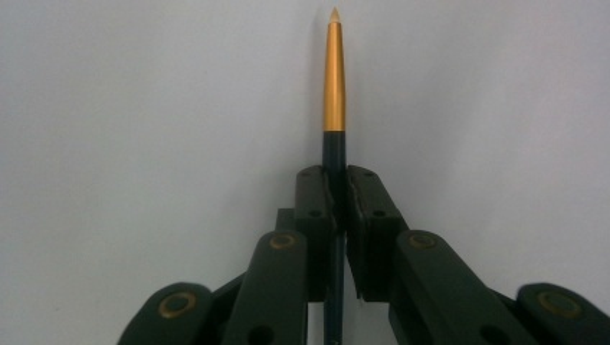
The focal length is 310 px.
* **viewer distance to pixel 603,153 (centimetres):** 12.4
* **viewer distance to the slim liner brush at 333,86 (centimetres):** 10.1
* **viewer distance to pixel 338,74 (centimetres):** 10.2
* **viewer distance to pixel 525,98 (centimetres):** 11.9
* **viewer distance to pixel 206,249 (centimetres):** 10.6
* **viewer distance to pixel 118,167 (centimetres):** 10.1
